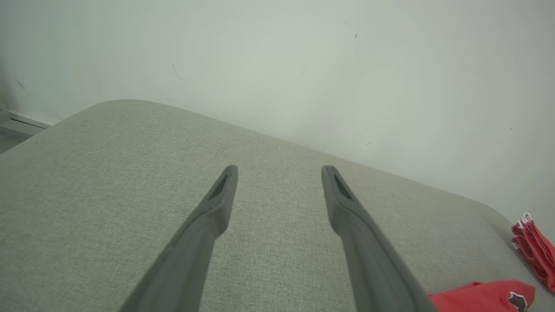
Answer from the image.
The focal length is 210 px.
Query: The spot at x=295, y=51 is how far from the camera, in centimetres?
Result: ~50.3 cm.
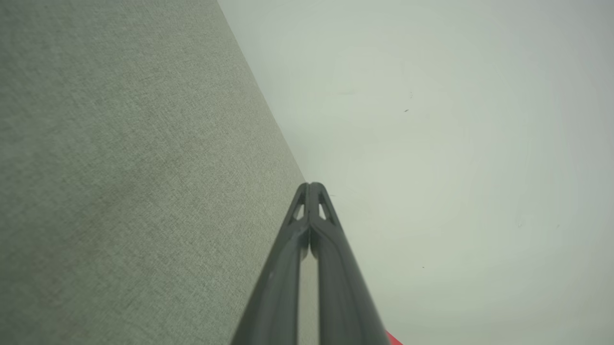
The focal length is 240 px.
Query: The spot at x=355, y=58 is how far from the camera, in centimetres?
Result: ~48.1 cm.
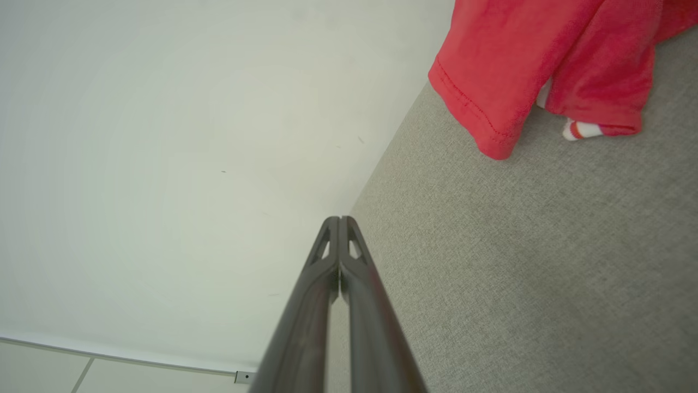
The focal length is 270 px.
Query: The spot at x=421, y=199 is how far from the camera, in centimetres?
Result: ~25.7 cm.
